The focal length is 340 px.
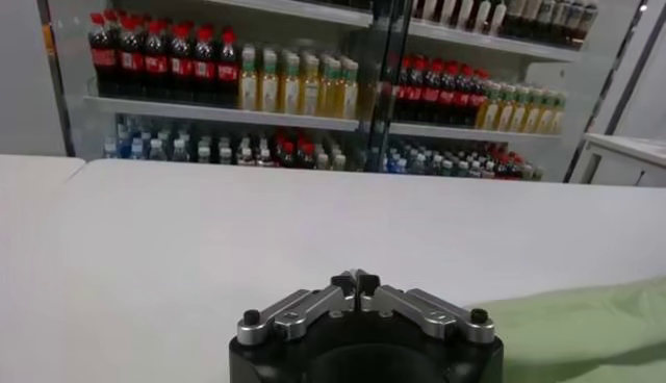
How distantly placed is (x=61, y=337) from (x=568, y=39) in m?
1.835

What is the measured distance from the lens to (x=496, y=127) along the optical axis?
1.473 metres

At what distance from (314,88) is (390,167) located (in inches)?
18.61

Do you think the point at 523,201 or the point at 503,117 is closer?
the point at 523,201

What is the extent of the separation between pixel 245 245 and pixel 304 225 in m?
0.080

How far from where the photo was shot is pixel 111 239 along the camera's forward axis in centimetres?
33.3

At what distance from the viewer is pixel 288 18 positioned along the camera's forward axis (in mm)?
1346

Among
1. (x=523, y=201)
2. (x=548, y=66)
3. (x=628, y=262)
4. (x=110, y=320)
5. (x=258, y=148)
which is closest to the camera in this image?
(x=110, y=320)

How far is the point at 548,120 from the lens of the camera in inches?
59.63

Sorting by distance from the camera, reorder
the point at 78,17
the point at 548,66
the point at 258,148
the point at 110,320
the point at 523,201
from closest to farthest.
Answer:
1. the point at 110,320
2. the point at 523,201
3. the point at 78,17
4. the point at 258,148
5. the point at 548,66

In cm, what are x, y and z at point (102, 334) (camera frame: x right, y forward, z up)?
(-16.7, 24.1, -10.0)

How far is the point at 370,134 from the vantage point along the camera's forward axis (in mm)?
1230

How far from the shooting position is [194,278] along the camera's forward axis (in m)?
0.306

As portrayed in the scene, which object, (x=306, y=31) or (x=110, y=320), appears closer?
(x=110, y=320)

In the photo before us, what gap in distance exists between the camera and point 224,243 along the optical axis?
1.182ft

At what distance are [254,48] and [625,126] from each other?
9.010 feet

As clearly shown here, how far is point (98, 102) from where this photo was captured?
103.1cm

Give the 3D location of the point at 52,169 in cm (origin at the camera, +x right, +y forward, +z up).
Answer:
(-36.6, 43.6, 3.3)

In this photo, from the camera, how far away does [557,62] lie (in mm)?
1606

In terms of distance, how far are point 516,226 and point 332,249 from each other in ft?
0.990

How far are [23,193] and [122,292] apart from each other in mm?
218

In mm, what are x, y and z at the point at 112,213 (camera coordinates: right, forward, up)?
(-246, 374, -21)

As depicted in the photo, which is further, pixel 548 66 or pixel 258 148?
pixel 548 66
